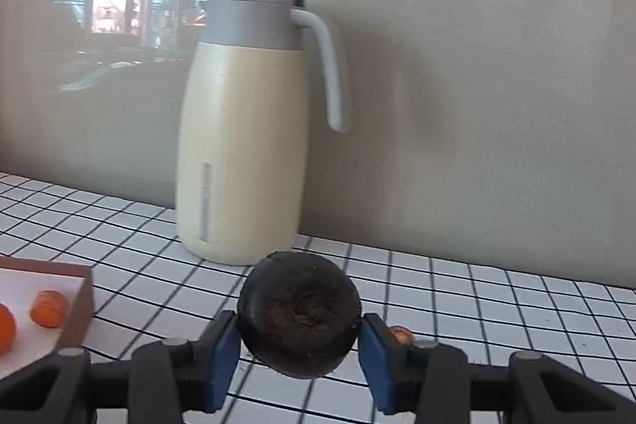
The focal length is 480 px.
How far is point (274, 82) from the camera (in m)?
0.422
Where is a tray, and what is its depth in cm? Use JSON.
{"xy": [79, 301], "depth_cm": 31.9}
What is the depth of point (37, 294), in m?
0.337
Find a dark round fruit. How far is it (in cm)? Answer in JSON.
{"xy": [301, 315], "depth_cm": 13.7}
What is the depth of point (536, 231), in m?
0.534
